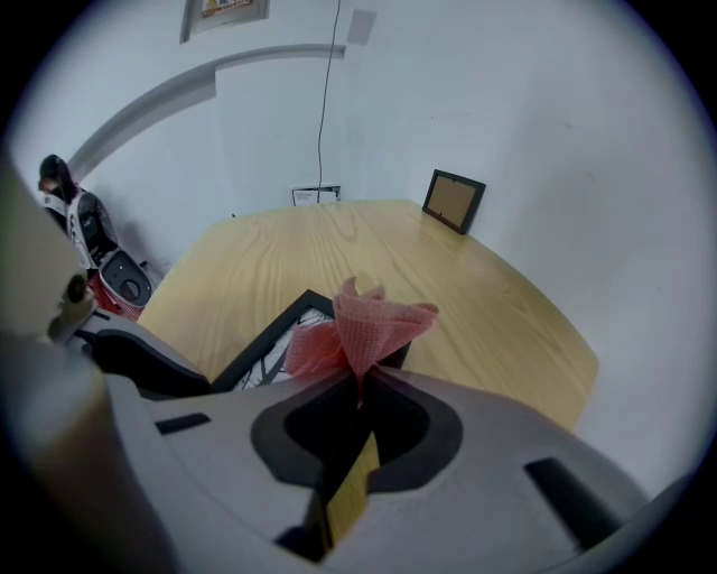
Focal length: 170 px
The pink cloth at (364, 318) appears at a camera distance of 93 mm.
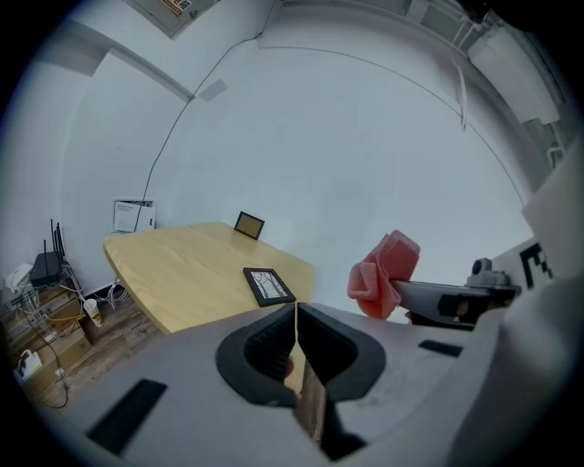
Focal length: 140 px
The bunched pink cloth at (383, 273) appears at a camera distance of 123 mm.
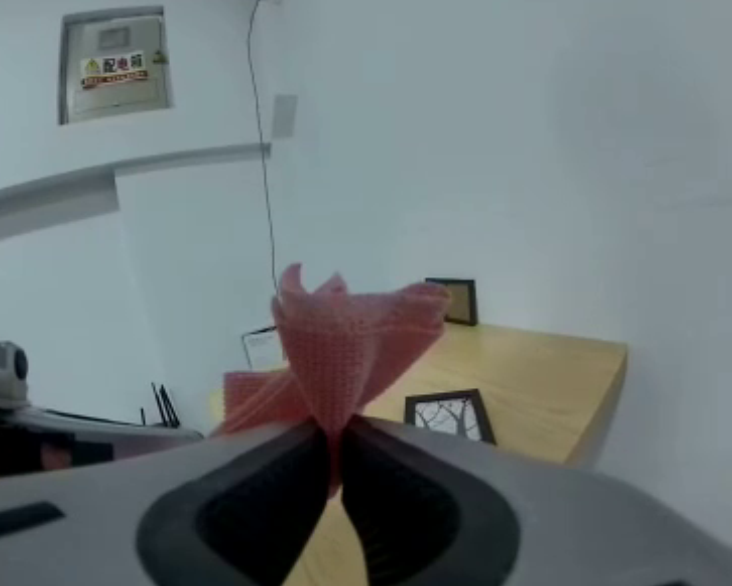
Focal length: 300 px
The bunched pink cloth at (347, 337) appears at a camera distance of 96 mm.
